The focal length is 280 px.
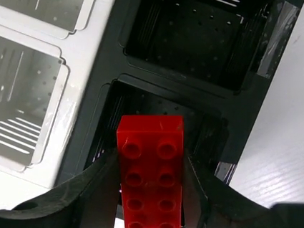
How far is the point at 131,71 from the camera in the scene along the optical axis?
0.175 metres

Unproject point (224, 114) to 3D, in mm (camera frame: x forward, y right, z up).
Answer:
(171, 44, 0)

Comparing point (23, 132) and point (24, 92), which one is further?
point (24, 92)

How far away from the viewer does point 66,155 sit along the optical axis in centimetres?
18.5

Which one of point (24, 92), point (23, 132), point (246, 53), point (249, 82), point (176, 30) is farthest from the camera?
point (24, 92)

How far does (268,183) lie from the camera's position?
0.301m

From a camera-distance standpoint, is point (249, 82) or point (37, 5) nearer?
point (249, 82)

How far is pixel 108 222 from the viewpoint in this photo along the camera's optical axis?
111 millimetres

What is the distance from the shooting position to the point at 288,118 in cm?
29.3

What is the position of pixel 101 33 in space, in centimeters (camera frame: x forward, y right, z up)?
(17.5, -3.1, 4.9)

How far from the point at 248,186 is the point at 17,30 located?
10.40 inches

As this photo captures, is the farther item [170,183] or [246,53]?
[246,53]

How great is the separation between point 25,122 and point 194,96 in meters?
0.177

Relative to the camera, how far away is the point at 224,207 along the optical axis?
0.073m

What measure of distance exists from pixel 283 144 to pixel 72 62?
23.4 cm

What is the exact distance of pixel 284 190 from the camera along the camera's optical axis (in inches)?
11.83

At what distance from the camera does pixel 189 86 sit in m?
0.171

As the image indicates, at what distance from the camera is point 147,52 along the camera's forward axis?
26.3cm

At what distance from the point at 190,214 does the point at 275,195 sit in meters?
0.253

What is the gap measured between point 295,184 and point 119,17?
256mm

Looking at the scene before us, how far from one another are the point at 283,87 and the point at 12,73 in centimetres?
27.1

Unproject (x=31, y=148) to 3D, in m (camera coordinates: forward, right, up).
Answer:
(0.215, -0.092, -0.026)

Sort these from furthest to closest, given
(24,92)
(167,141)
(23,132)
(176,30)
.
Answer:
(24,92), (176,30), (23,132), (167,141)
